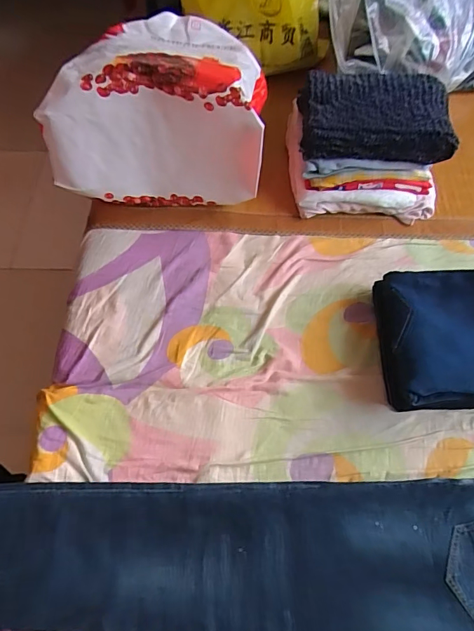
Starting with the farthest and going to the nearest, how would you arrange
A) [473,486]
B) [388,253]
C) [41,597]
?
1. [388,253]
2. [473,486]
3. [41,597]

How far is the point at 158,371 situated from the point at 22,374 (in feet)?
3.119

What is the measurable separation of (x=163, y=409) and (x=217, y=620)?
299 millimetres

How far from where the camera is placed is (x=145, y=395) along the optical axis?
0.714 m

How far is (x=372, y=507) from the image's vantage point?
24.75 inches

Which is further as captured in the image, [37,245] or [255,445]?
[37,245]

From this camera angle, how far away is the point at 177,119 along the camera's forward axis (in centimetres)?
74.9

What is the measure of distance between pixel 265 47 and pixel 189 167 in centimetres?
44.1

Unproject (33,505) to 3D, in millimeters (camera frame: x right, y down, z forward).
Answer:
(-287, 268, 605)

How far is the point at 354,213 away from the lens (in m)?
0.893

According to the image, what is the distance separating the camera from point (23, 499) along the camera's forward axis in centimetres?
60.8

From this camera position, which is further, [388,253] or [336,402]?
[388,253]

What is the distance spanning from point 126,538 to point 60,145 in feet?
2.133

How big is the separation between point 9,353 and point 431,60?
1.467m

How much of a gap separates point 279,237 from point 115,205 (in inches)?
13.54

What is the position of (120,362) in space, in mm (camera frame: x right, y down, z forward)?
(-199, 81, 732)

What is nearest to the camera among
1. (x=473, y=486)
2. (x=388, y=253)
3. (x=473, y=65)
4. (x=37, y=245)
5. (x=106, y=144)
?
(x=473, y=486)

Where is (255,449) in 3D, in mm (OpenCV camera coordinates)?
(30, 212, 682)

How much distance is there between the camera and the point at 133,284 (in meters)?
0.810

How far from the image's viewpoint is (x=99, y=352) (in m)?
0.744

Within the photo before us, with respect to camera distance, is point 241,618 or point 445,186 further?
point 445,186

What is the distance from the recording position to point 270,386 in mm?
729

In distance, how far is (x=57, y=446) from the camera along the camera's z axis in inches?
25.80
